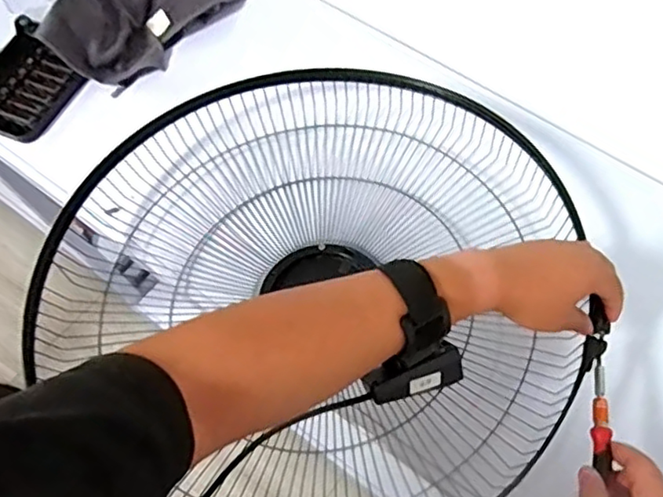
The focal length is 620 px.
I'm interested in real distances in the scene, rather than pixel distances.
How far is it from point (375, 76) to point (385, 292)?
362 millimetres

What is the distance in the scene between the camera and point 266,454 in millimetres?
537

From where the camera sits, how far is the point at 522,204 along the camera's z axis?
2.072ft

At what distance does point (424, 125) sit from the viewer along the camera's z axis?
2.245 feet

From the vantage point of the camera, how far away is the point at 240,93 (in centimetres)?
69.3

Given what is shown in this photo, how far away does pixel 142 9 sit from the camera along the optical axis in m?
0.811

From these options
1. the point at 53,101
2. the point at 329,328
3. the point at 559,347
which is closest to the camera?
the point at 329,328

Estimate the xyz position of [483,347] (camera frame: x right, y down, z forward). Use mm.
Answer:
(144, 94, 567)

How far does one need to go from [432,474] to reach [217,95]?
0.447 meters

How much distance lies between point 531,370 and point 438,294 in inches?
7.37

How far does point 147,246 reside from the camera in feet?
2.234

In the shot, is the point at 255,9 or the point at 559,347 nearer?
the point at 559,347

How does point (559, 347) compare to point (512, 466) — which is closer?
point (512, 466)

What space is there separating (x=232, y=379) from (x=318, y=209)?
14.43 inches

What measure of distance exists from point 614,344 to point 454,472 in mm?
210

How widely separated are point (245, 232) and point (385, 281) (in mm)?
314

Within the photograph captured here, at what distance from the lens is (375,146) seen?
2.328 feet

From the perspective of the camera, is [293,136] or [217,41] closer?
[293,136]

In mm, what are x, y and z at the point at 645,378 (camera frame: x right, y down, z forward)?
(296, 123, 546)

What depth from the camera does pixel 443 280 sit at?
0.400 m

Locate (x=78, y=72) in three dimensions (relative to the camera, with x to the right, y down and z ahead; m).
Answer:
(-0.291, -0.204, 0.779)

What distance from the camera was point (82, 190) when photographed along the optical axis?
2.119 feet

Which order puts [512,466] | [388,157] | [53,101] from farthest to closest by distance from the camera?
[53,101], [388,157], [512,466]
